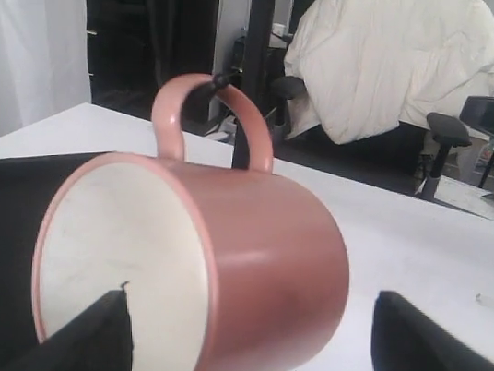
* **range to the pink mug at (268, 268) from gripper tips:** 0.019 meters
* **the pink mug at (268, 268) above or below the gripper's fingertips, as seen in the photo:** above
